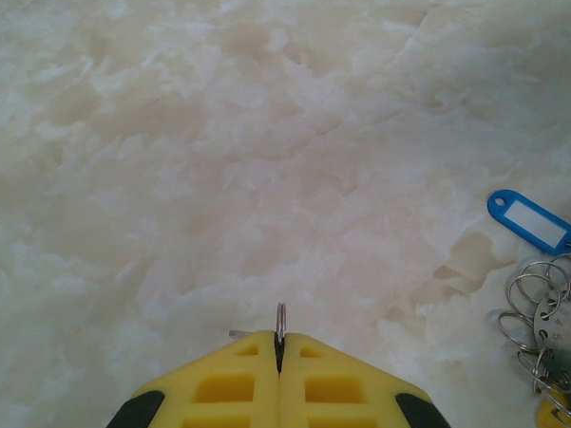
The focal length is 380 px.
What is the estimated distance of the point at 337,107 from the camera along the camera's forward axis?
0.252m

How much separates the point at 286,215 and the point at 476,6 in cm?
22.7

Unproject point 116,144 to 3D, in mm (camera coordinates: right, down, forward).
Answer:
(-113, -46, 246)

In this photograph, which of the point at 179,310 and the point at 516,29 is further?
the point at 516,29

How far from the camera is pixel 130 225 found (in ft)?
0.724

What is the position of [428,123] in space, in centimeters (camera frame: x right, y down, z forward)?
(9.3, -5.8, 24.4)

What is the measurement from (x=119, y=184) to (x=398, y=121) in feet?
0.602

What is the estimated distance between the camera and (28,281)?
0.208 meters

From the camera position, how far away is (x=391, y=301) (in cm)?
19.7

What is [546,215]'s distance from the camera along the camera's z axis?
211 mm

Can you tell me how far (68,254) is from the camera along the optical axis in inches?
8.43

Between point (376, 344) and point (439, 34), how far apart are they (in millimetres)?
227

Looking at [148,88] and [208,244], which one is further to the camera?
[148,88]

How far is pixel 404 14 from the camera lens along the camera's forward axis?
0.287 meters

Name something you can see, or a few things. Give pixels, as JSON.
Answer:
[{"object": "small split ring", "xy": [280, 319]}]

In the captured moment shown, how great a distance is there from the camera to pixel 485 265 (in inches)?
8.02

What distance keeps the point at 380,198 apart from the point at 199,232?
4.25 inches

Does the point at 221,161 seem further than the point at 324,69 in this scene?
No
